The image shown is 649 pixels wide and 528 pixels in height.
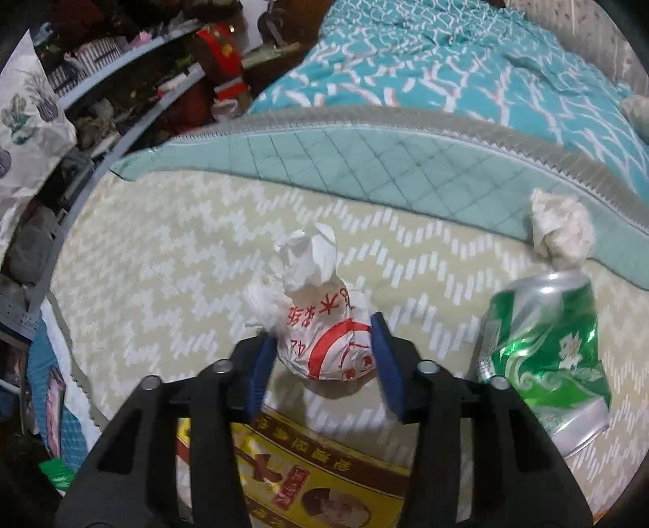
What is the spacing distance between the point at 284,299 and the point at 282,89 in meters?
0.43

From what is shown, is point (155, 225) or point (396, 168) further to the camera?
point (155, 225)

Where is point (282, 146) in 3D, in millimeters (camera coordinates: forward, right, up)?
(244, -44, 124)

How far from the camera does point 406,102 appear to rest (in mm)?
268

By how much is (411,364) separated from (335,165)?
181 millimetres

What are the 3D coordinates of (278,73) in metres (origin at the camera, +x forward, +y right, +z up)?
(1.203, -0.280, 1.159)

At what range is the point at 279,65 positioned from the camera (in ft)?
3.80

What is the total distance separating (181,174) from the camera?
0.27 m

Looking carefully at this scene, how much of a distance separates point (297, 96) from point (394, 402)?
1.254 feet

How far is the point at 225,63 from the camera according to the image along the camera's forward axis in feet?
3.75

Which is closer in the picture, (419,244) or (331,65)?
(419,244)

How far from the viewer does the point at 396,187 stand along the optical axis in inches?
7.43

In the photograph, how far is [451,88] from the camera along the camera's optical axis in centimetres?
31.9

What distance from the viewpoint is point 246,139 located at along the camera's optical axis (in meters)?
0.27

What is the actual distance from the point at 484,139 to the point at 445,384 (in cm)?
21.5

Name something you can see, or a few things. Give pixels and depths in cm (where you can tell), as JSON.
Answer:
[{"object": "crushed green can", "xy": [548, 358]}, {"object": "big bed cover", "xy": [170, 260], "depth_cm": 19.6}, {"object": "white paper wad", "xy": [325, 329], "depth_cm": 10.2}]

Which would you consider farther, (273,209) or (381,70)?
(381,70)

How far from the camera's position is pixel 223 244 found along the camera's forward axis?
0.632ft
